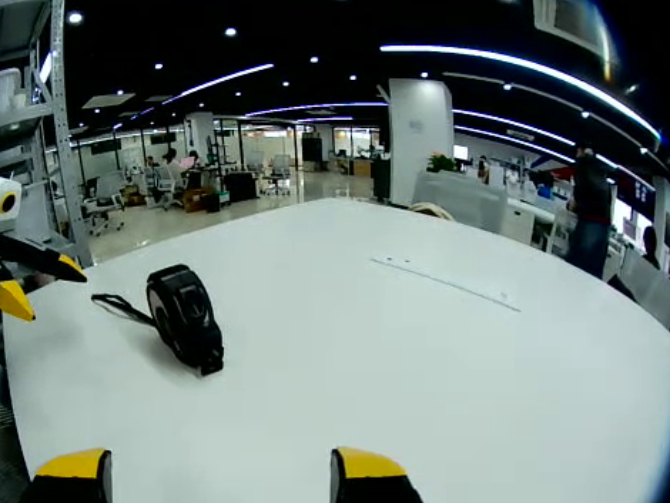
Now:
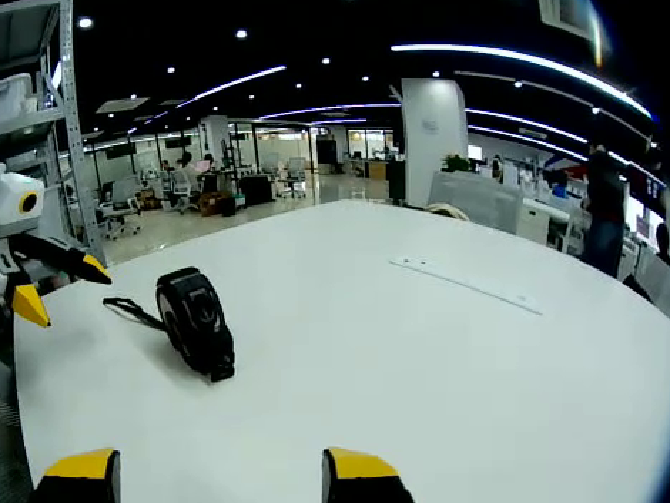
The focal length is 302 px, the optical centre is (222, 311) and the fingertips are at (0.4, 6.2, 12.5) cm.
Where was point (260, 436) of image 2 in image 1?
[250, 430]
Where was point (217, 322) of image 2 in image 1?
[206, 318]
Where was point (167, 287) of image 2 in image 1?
[158, 283]
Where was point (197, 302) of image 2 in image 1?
[187, 298]
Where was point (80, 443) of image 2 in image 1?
[70, 442]
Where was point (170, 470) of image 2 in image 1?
[162, 466]
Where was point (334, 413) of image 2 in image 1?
[322, 408]
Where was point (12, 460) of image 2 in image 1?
[4, 459]
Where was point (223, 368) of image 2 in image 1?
[212, 362]
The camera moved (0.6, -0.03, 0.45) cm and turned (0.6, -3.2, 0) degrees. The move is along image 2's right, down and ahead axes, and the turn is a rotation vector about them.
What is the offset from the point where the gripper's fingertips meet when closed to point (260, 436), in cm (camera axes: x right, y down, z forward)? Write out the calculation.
In image 1: (250, 430)
Lens distortion: small
Corrected for the turn = (250, 430) rotated by (-0.6, 3.2, 0) degrees = (267, 434)
Shift in x = 267 - 260 = 7 px, too small to triangulate
Estimated depth: about 21.0 cm
Right of the camera: about 2.8 cm
Down from the camera: about 9.3 cm
Offset = (right, down, depth) - fingertips = (2.8, 9.3, 21.0) - (0.4, 6.2, 12.5) = (2.4, 3.1, 8.5) cm
Would closing now pinch that exact spot? no
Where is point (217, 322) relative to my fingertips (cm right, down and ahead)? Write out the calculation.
In image 1: (206, 318)
Lens distortion: small
Corrected for the turn = (206, 318) rotated by (-0.6, 3.2, 0) degrees = (223, 321)
Shift in x = 223 - 217 = 6 px, too small to triangulate
Estimated depth: about 26.6 cm
Right of the camera = (x - centre x) * depth / focal length = (217 - 222) * 26.6 / 302 = -0.4 cm
Down from the camera = (y - centre y) * depth / focal length = (322 - 311) * 26.6 / 302 = 1.0 cm
Offset = (right, down, depth) - fingertips = (-0.4, 1.0, 26.6) - (0.4, 6.2, 12.5) = (-0.8, -5.2, 14.1) cm
Would closing now pinch that exact spot? no
